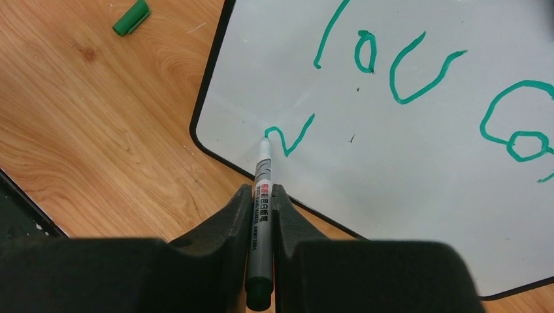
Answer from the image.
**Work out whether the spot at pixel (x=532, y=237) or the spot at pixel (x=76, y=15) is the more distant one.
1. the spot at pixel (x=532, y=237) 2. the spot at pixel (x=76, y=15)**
2.

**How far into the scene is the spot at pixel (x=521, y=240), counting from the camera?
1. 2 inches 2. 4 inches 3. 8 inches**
3.

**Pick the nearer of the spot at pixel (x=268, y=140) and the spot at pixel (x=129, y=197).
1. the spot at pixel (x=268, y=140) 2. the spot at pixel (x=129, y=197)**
1.

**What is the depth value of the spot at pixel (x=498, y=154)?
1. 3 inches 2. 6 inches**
2.

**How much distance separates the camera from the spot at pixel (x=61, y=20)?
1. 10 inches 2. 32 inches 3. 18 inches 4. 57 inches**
1.

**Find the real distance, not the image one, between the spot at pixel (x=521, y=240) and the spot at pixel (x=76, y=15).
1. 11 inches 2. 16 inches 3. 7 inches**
2.

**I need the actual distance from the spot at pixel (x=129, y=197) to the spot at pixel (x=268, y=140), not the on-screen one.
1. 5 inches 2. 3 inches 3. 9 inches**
1.

